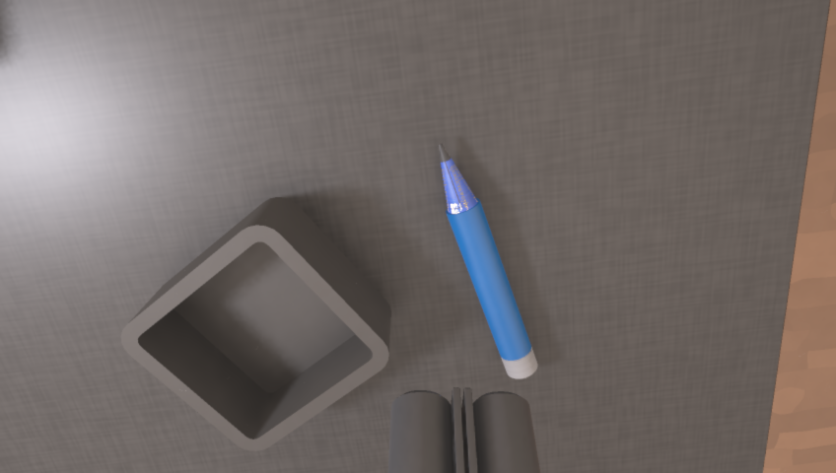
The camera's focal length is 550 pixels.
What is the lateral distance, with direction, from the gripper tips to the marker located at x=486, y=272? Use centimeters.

2.5 centimeters right, more or less.

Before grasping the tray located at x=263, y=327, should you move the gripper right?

no

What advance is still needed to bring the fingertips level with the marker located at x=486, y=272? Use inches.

The marker located at x=486, y=272: 5.3 inches.

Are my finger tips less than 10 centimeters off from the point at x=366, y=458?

no

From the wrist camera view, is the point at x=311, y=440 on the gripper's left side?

yes

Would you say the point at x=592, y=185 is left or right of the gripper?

Right, as far as I can tell.

